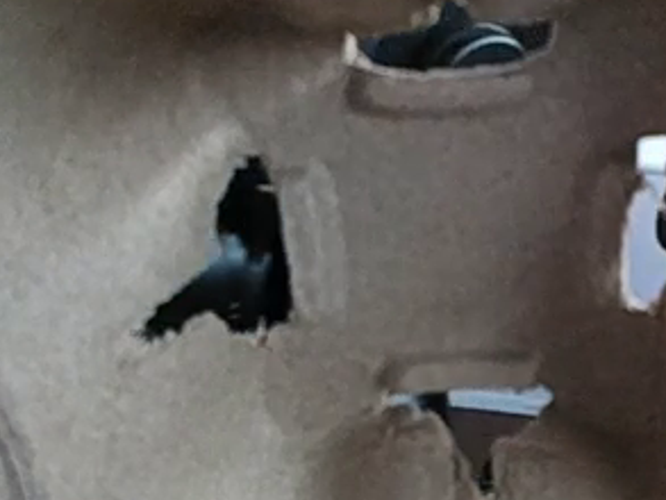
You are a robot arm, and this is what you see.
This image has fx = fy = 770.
Who's farther from the camera here, point (26,310) or point (580,426)?
point (580,426)

Estimate how far from the lens point (10,489) is. In m, please. Leave out the unit.
0.059

How much distance separates the camera from point (85,457) in m? Leave out the unit.
0.064

Farther one, point (617,392) or point (14,112)?
point (617,392)

I'd like the distance from the camera to point (601,432). In m, please. Leave out the unit.
0.086

Distance from point (10,489) to point (601,432) in m? Leave out the unit.
0.066

